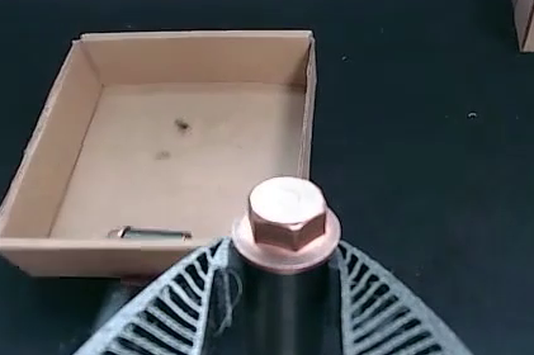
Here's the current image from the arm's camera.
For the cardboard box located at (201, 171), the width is 16.5 centimetres.
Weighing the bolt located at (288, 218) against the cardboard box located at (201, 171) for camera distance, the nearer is the bolt.
